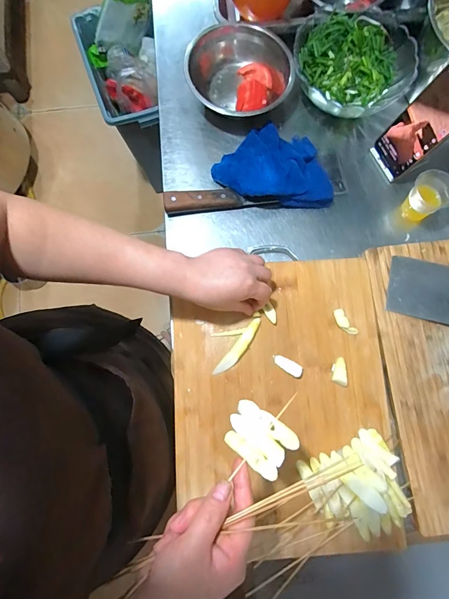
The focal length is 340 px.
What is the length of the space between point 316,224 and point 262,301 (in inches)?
7.14

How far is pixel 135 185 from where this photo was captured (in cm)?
152.2

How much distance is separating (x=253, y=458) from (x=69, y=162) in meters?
1.506

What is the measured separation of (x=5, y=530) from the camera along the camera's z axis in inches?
7.48

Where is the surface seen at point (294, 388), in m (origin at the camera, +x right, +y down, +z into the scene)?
(0.098, 0.124, 0.471)

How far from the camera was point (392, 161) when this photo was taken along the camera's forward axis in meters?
0.543

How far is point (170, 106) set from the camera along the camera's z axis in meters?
0.595

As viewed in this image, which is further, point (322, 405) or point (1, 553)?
point (322, 405)

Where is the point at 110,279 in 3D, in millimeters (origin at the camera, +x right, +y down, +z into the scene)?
(-125, -22, 387)

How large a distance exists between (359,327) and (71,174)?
4.625 ft

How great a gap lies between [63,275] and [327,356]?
0.352 meters

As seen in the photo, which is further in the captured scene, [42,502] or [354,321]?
[354,321]

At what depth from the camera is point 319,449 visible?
1.473 feet

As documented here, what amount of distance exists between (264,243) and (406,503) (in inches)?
16.07

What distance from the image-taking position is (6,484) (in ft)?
0.643

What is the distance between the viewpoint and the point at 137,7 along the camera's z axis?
0.963m

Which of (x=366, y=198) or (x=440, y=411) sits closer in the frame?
(x=440, y=411)

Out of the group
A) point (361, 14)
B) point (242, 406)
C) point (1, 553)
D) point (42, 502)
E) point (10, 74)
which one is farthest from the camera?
point (10, 74)

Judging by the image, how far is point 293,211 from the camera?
553 mm

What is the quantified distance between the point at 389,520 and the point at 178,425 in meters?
0.302

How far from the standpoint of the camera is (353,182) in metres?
0.579

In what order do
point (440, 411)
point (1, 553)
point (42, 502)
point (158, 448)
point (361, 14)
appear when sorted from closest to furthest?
point (1, 553) < point (42, 502) < point (158, 448) < point (440, 411) < point (361, 14)

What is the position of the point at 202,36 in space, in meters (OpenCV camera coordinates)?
(-0.034, -0.429, 0.563)
